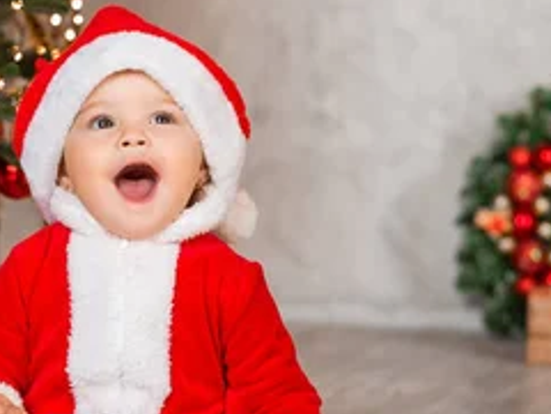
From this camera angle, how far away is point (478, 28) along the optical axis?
12.0 ft

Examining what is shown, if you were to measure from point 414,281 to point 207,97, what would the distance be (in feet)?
6.82

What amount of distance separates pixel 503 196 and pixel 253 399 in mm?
1889

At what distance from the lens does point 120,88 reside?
1703 millimetres

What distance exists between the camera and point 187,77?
1.70 metres

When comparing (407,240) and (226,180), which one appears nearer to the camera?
(226,180)

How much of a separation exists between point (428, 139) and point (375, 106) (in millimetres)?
144

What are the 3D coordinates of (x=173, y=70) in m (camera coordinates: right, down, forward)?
(-0.11, -0.15, 1.70)

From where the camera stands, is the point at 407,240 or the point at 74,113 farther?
the point at 407,240

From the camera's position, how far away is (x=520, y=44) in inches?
143

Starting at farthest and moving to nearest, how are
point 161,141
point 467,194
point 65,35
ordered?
point 467,194
point 65,35
point 161,141

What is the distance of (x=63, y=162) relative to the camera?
175cm

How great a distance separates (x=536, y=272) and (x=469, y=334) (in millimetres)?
235

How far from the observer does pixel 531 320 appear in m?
3.25

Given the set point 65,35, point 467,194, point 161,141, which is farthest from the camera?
point 467,194

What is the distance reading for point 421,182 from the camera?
3.72m

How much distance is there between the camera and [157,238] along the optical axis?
1.70 meters

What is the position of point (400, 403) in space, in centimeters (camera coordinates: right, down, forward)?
(21, 34, 277)

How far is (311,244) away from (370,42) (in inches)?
19.4

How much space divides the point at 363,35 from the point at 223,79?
2024mm

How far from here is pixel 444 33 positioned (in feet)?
12.1

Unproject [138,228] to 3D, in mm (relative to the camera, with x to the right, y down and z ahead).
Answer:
(-145, 23, 1687)

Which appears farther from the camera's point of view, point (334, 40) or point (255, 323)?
point (334, 40)
